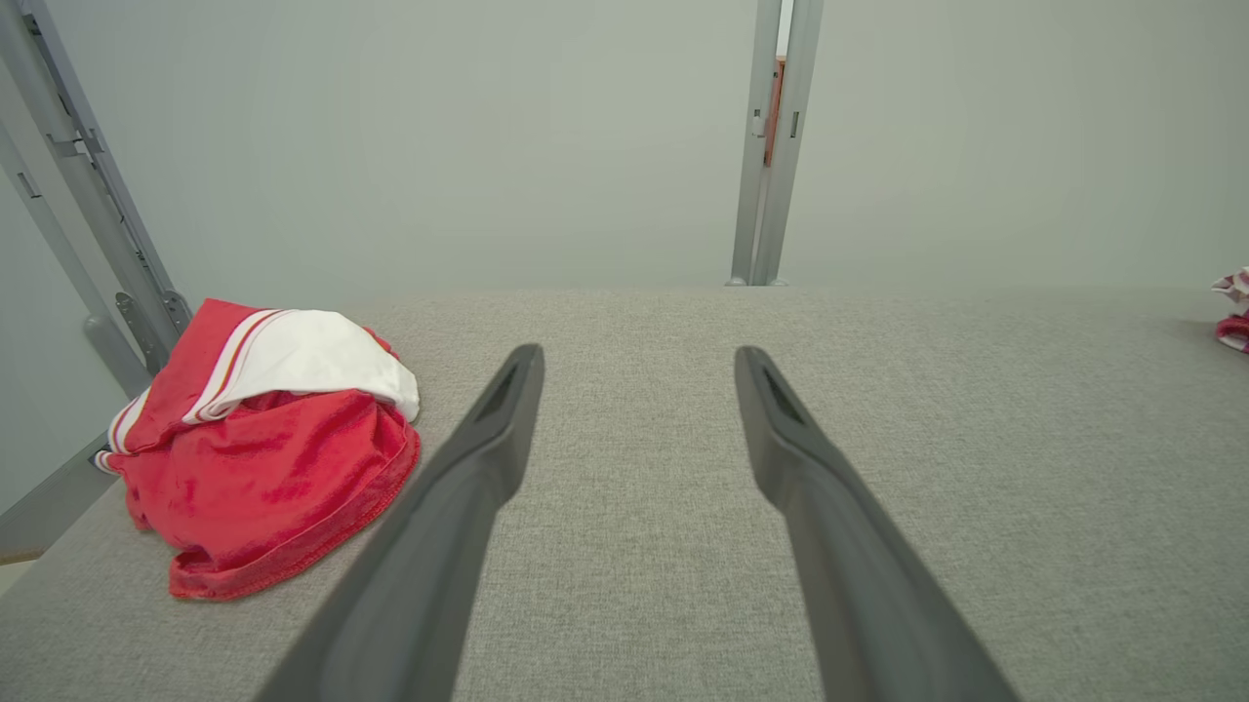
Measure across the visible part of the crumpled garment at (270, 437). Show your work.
Actual size ≈ 16.1 cm
Edges: (170, 567), (358, 325)
Size in pixels = √((358 − 170)² + (567 − 325)²) = 306 px
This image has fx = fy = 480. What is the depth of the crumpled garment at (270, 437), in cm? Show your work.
Depth = focal length × actual size ÷ size in pixels = 480 × 16.1 ÷ 306 = 25.3 cm
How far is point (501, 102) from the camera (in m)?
0.67
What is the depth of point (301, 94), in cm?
66.4
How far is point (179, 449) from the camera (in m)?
0.25
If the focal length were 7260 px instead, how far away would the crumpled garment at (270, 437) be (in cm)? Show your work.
Depth = focal length × actual size ÷ size in pixels = 7260 × 16.1 ÷ 306 = 382.0 cm
